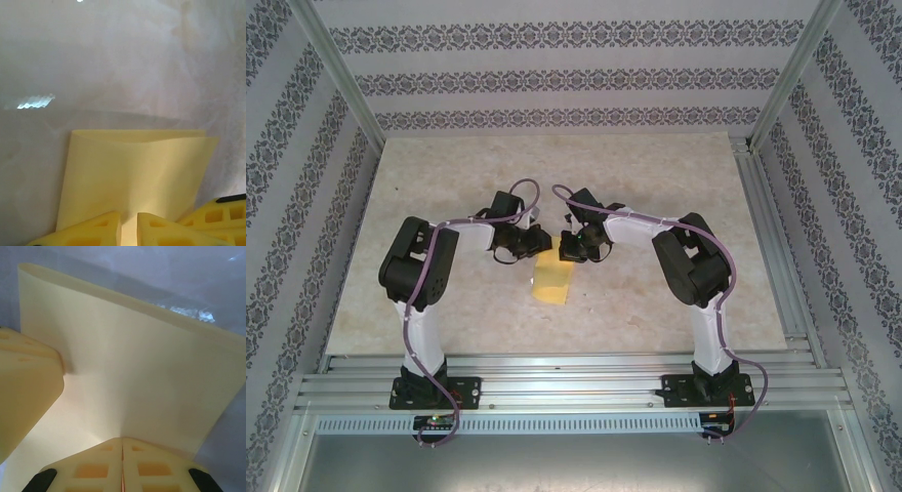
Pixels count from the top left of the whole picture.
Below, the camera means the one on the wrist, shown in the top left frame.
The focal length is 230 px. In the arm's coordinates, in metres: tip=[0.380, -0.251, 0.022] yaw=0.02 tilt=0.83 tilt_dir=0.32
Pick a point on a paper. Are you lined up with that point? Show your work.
Paper: at (137, 167)
Where the gripper would land if lowered vertically: (120, 217)
Gap right in the image ≈ 0.010 m
Gap up in the image ≈ 0.021 m
Image right, in the arm's axes = (cos(yaw), sin(yaw)) = (cos(0.02), sin(0.02)) = (1.000, 0.020)
Image up, in the arm's axes = (-sin(yaw), cos(yaw)) = (-0.020, 1.000)
Move = gap right × image right + gap up × image up = 0.010 × (1.000, 0.020) + 0.021 × (-0.020, 1.000) = (0.010, 0.021) m
Target = tip + move = (0.380, -0.251) + (0.010, 0.021) = (0.390, -0.230) m
Distance to move = √(0.010² + 0.021²) = 0.023 m
Lined up (within 0.02 m)? 0.023 ≥ 0.02, so no
